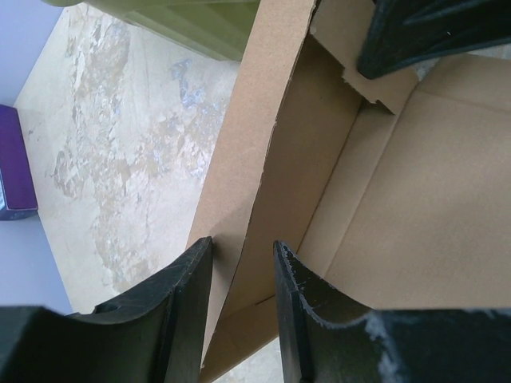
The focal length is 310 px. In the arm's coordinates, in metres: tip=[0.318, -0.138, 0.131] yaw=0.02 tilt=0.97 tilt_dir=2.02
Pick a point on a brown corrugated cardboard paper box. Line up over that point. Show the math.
Brown corrugated cardboard paper box: at (387, 195)
Where the gripper would land: (243, 245)
Offset right in the picture ~ 0.045 m
Offset up in the picture ~ 0.024 m
Picture right, in the arm's axes = (cos(yaw), sin(yaw)) = (cos(0.02), sin(0.02)) = (1.000, 0.020)
Picture up, in the arm's axes = (-sin(yaw), cos(yaw)) = (-0.020, 1.000)
Move = offset right * picture right + offset up * picture up = 0.045 * (1.000, 0.020) + 0.024 * (-0.020, 1.000) = (0.045, 0.025) m
New position = tip + move = (0.318, -0.138) + (0.045, 0.025) = (0.363, -0.113) m
Length of the move = sqrt(0.045**2 + 0.025**2) = 0.051 m
Lined up before moving (within 0.02 m)? 0.051 >= 0.02, so no
